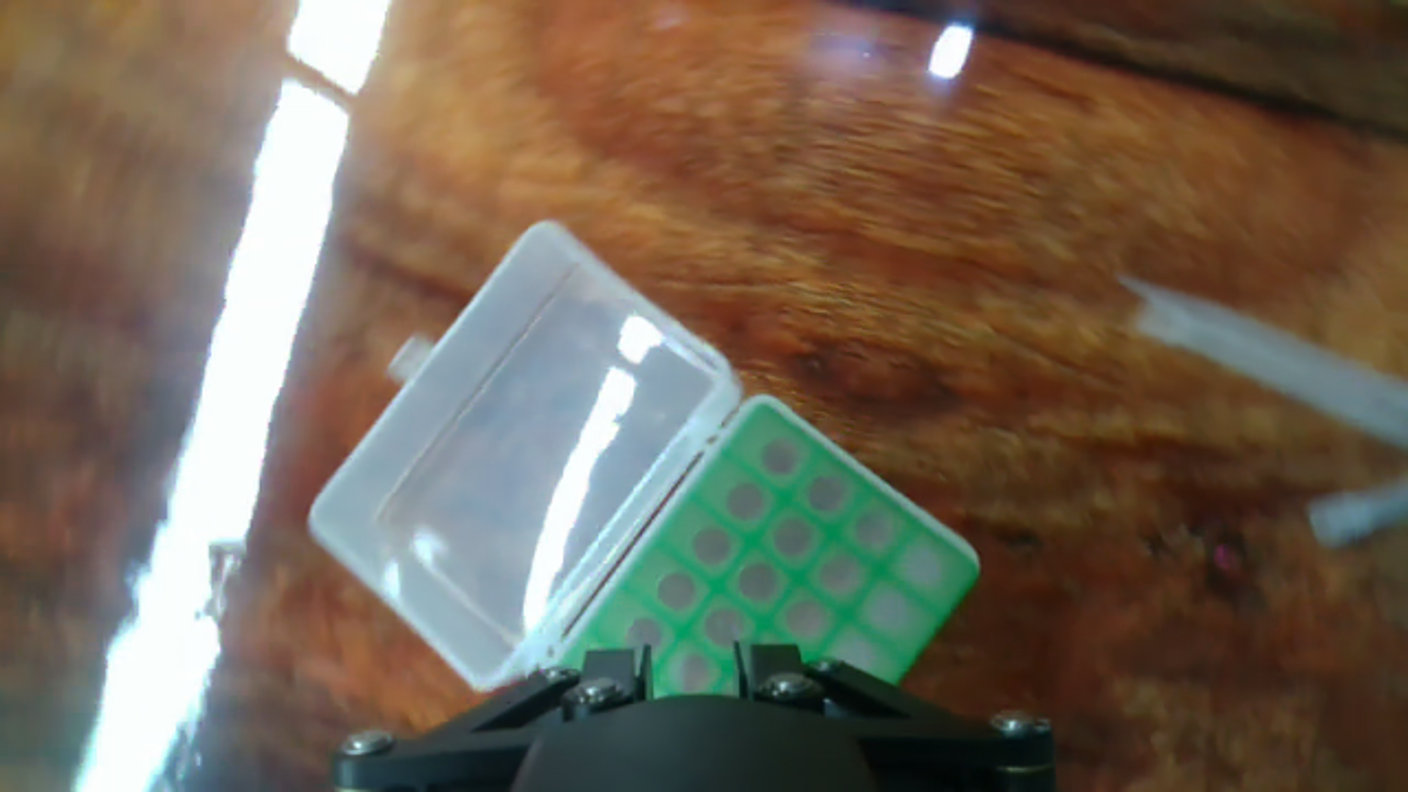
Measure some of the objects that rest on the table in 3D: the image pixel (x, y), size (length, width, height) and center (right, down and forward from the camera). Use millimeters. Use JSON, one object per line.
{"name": "green and white plastic box", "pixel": [568, 471], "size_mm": [204, 172, 134], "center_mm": [-48, 51, 366]}

